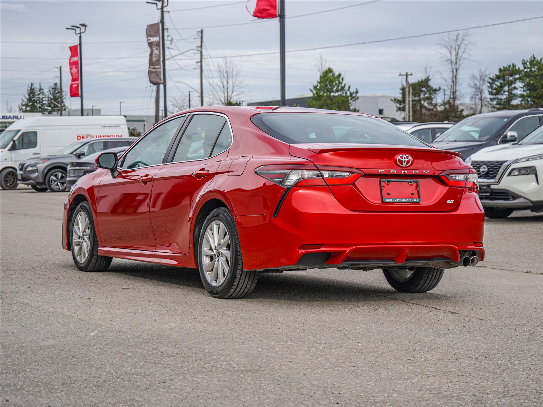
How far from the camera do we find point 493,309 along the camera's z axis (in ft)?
19.6

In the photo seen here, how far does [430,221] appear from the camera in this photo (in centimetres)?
577

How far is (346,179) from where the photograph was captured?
5531 millimetres

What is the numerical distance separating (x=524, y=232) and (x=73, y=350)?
29.8 feet

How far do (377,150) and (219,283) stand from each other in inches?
63.6

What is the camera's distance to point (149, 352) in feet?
14.6

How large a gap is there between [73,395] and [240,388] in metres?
0.78

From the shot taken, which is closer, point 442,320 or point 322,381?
point 322,381

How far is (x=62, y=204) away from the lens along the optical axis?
67.8 feet

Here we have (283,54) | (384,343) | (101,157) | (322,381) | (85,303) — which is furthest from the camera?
(283,54)

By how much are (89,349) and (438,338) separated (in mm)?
2142

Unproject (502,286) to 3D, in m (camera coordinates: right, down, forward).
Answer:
(2.15, 0.77, 7.26)

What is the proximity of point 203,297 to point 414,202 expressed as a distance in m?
1.86

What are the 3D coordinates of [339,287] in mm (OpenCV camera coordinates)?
(618, 764, 7109)

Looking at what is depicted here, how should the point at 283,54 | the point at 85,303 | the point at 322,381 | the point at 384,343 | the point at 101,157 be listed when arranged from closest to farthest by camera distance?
1. the point at 322,381
2. the point at 384,343
3. the point at 85,303
4. the point at 101,157
5. the point at 283,54

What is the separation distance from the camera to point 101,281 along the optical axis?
289 inches

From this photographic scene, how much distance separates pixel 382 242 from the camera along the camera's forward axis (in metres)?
5.62

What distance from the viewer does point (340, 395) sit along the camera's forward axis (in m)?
3.66

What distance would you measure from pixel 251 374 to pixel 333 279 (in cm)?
372

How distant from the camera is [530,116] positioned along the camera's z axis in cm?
1584

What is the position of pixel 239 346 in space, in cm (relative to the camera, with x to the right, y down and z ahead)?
(-19, 85, 460)

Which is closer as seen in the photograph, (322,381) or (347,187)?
(322,381)
